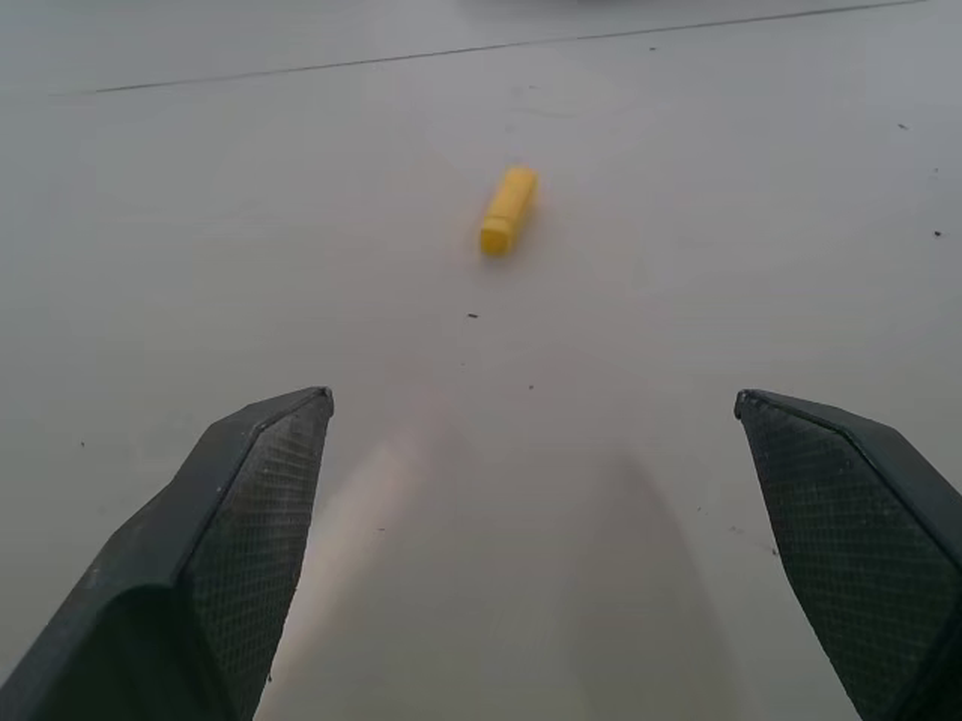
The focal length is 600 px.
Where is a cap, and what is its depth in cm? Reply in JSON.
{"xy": [508, 211], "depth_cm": 16.8}
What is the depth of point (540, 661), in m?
0.103
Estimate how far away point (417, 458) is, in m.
0.135
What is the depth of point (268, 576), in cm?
7.2
